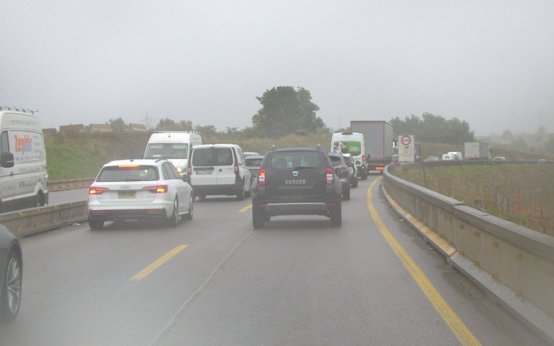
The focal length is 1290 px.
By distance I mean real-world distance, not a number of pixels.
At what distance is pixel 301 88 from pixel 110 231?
467 cm

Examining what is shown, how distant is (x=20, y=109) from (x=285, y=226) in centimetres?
684

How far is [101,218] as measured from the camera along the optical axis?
82.5 ft

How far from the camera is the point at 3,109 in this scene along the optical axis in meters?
28.0

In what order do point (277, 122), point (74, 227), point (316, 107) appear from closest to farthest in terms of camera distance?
1. point (277, 122)
2. point (74, 227)
3. point (316, 107)

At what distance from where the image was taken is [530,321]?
10035 millimetres

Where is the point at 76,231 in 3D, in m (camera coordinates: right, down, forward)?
(-3.92, 1.14, 25.19)

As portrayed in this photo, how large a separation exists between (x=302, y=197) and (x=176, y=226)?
257 cm

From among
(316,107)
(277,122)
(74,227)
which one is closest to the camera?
(277,122)

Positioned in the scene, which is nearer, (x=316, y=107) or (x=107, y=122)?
(x=107, y=122)

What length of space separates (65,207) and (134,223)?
6.46 feet

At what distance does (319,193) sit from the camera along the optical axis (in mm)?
24991

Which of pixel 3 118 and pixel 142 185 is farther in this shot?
pixel 3 118

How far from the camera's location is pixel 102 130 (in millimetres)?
25255

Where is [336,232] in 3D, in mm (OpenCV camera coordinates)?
(1158, 1155, 24901)

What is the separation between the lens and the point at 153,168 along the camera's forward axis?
25.3 metres

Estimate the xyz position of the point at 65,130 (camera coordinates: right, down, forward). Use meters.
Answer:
(-4.15, -0.83, 25.25)

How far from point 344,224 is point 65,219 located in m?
5.84

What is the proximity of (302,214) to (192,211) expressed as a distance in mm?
2721

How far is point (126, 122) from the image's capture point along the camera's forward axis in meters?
25.3

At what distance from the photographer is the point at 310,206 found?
24988 millimetres

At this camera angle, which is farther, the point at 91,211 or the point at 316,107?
the point at 316,107

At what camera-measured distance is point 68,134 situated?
2517 cm
